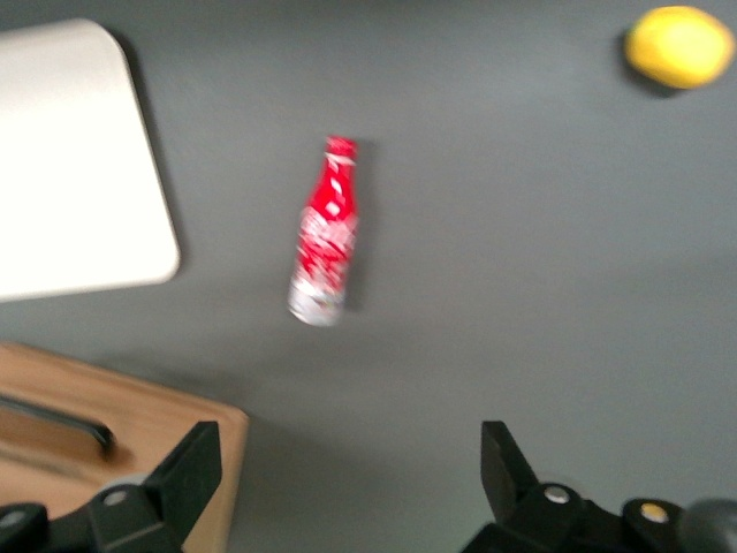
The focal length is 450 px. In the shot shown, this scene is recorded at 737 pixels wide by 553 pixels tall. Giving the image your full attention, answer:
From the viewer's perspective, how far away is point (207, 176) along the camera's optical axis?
0.474 meters

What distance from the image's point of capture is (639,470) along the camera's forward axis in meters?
0.530

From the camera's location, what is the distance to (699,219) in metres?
0.442

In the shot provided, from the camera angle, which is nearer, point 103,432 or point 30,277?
point 103,432

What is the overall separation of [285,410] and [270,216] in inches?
9.51

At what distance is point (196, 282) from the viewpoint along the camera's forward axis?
20.08 inches

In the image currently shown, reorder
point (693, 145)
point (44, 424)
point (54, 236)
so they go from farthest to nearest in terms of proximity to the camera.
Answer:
point (54, 236) → point (44, 424) → point (693, 145)

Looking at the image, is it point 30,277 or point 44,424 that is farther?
point 30,277

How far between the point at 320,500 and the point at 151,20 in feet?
1.933

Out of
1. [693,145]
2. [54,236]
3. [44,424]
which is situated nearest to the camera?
[693,145]

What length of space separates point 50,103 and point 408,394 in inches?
19.91

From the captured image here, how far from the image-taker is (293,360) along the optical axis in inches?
20.76

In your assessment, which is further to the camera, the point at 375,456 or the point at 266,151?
the point at 375,456

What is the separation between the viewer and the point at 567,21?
40.3cm

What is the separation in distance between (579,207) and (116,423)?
0.545 m

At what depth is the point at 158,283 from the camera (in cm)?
51.4

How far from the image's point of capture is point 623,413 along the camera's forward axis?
51.0 centimetres

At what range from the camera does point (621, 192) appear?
0.441 meters

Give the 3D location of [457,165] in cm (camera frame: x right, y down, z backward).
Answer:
(8.5, -11.3, -44.7)

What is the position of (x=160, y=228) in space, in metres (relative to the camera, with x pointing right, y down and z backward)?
(-0.237, -0.054, -0.491)

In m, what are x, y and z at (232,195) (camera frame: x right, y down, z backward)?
(-0.153, -0.088, -0.478)

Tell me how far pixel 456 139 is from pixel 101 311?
456 millimetres

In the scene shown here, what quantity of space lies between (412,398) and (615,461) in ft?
0.842
